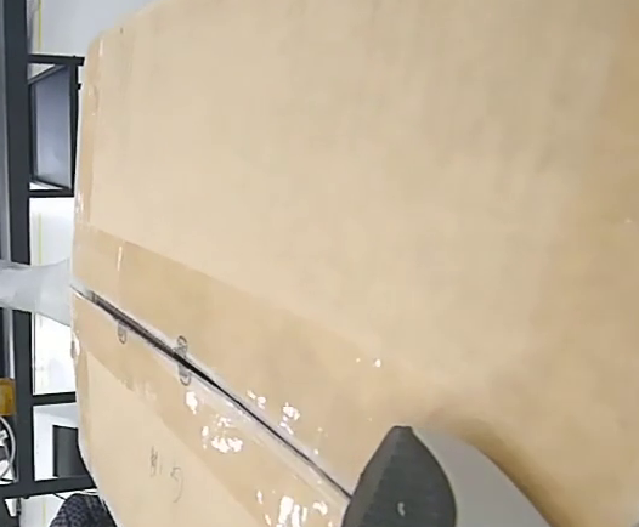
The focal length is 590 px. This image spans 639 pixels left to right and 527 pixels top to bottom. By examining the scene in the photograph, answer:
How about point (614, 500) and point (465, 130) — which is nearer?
point (614, 500)

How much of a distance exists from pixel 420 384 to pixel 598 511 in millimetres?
36

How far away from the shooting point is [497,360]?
0.343ft

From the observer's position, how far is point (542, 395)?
0.098 m

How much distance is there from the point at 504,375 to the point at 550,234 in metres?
0.022

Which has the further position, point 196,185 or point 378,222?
point 196,185

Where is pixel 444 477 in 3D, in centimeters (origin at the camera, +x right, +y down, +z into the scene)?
(1.8, 3.1, 8.8)

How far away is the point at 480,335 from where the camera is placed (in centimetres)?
10.8

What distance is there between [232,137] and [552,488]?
0.422ft

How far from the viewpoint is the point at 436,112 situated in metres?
0.122

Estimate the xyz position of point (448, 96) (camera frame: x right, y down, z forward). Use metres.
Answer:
(0.021, -0.028, 0.121)

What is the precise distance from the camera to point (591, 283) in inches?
3.73

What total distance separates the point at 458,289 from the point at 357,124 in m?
0.046

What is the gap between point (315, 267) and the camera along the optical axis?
0.147 m

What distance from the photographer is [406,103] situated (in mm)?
129

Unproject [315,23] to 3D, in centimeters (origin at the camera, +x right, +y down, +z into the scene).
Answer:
(-0.2, -5.4, 15.5)

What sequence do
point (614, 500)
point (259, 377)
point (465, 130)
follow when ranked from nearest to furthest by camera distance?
1. point (614, 500)
2. point (465, 130)
3. point (259, 377)

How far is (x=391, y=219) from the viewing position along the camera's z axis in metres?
0.129

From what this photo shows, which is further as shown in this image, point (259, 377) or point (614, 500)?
point (259, 377)

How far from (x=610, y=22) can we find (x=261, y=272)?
9.3 cm

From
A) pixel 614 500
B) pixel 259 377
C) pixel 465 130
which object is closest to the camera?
pixel 614 500

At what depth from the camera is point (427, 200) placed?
0.122 metres

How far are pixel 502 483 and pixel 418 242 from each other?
4.8cm
